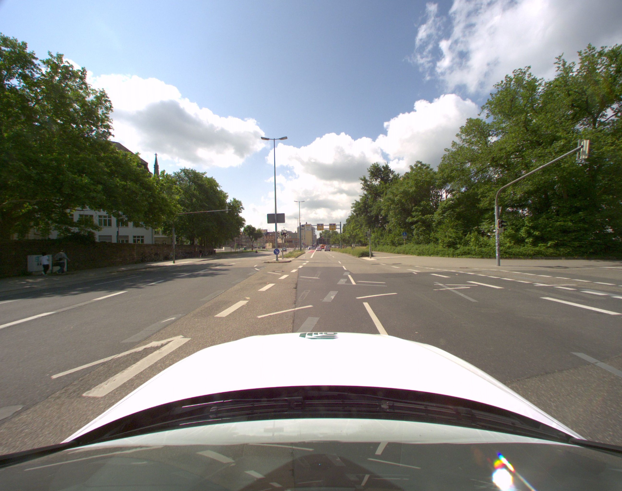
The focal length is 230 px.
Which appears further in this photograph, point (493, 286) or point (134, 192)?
point (134, 192)

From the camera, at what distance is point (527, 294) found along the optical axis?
6.61 m

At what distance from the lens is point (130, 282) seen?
1186 centimetres

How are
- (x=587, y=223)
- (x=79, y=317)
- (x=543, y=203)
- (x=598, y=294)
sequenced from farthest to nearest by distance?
(x=543, y=203), (x=587, y=223), (x=598, y=294), (x=79, y=317)

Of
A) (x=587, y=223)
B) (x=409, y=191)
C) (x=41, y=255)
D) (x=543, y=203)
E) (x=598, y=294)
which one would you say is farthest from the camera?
(x=409, y=191)

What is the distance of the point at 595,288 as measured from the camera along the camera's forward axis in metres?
7.21

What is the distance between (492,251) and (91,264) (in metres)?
35.4

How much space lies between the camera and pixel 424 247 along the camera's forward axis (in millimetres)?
26251

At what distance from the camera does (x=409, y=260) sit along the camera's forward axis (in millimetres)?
20972

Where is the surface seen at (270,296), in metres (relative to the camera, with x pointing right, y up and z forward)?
(-1.38, -1.56, 7.08)

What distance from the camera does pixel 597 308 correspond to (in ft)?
17.2

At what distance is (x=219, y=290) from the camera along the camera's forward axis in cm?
817

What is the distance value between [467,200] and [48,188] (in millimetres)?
37660

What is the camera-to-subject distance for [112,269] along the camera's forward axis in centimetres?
2027

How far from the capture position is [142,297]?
7618 millimetres

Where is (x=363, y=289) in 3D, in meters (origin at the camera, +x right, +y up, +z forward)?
(1.63, -1.53, 7.94)

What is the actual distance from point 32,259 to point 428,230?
34481 mm

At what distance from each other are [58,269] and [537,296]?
25.5m

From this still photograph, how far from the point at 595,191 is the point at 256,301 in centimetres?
2723

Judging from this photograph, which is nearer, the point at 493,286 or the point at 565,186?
the point at 493,286

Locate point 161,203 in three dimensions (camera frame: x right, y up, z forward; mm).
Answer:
(-14412, 3718, 21834)

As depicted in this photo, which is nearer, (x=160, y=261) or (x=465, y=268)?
(x=465, y=268)

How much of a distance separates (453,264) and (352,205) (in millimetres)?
35244
